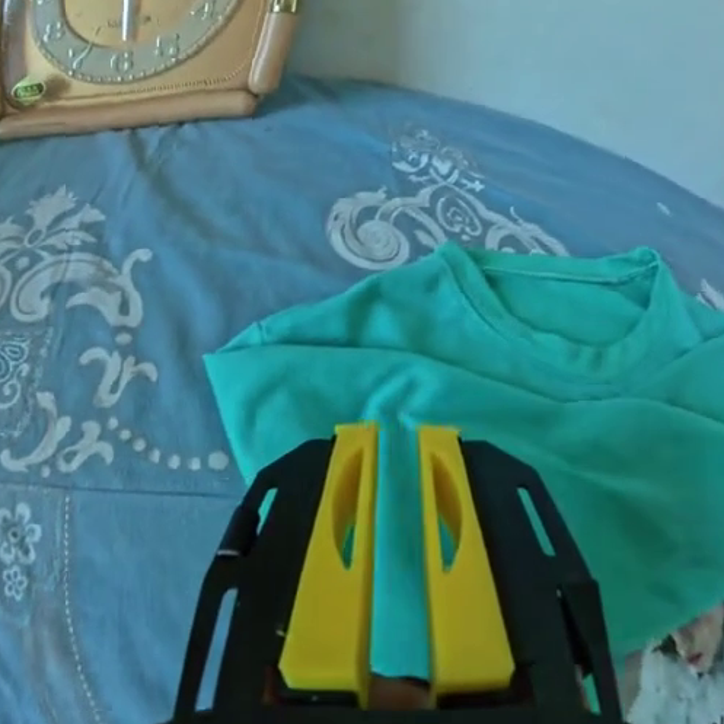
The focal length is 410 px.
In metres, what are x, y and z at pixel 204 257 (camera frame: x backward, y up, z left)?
(-0.336, 0.092, 0.133)

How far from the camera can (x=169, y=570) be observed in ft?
0.67

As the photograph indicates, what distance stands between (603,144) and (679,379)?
0.55m

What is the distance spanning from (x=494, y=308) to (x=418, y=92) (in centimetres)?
46.9

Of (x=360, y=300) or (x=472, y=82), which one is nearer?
(x=360, y=300)

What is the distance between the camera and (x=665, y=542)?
0.25 meters

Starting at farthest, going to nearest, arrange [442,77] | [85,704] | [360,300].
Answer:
1. [442,77]
2. [360,300]
3. [85,704]

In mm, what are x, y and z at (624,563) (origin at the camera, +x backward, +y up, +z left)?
(-239, -143, -196)

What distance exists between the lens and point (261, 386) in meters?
0.26

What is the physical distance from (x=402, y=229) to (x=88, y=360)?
29.7 centimetres

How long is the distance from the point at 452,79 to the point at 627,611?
0.74 m

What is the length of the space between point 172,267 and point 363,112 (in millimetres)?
359

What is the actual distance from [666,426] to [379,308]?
0.28 m

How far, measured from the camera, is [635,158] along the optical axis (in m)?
0.67

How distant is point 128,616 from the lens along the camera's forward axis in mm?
186

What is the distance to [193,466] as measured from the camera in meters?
0.24

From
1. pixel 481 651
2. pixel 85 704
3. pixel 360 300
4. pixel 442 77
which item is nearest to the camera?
pixel 481 651

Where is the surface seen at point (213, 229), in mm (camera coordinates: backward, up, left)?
(-355, 122, 133)

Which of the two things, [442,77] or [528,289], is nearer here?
[528,289]

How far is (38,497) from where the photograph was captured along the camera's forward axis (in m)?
0.21

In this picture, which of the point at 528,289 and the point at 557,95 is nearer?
the point at 528,289

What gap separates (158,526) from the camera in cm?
21.8

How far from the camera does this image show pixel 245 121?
465mm
